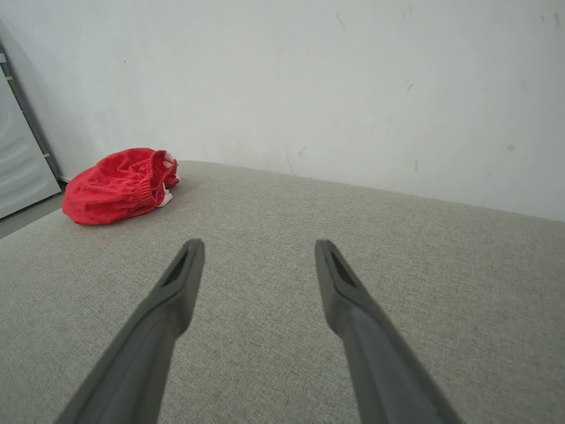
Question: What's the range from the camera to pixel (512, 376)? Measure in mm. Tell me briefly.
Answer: 182mm.

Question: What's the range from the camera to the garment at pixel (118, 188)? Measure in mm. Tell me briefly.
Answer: 370mm.

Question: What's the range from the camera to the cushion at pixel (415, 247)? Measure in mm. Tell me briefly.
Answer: 296mm.

